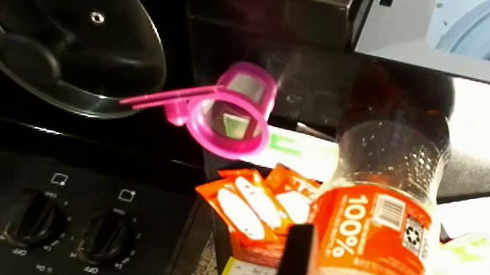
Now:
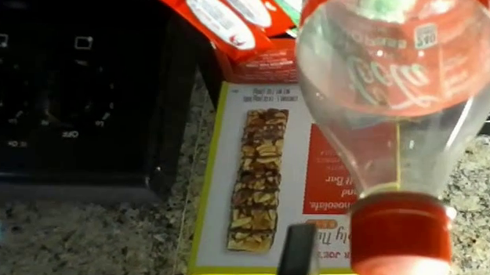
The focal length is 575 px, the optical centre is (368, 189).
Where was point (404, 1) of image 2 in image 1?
out of view
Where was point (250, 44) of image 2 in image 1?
[260, 236]
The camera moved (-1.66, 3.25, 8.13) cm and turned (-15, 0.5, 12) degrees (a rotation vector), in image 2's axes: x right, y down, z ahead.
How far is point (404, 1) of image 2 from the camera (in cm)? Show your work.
Match in image 1: out of view, so can't triangulate
Depth by eye ~ 17.0 cm
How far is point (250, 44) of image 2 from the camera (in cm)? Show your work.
Match in image 1: (260, 236)
Lens distortion: small
Without the rotation = (260, 236) rotated by (15, -0.5, -12) degrees = (250, 108)
Shift in y = 108 - 44 = 64 px
Pixels from centre = 108 - 189 = -81 px
Depth = (focal length * move down - pixels from centre * move ahead) / shift = (575 * 3.25 - (-81) * 8.13) / 64 = (1868.75 - (-658.53)) / 64 = 2527.28 / 64 = 39.5 cm
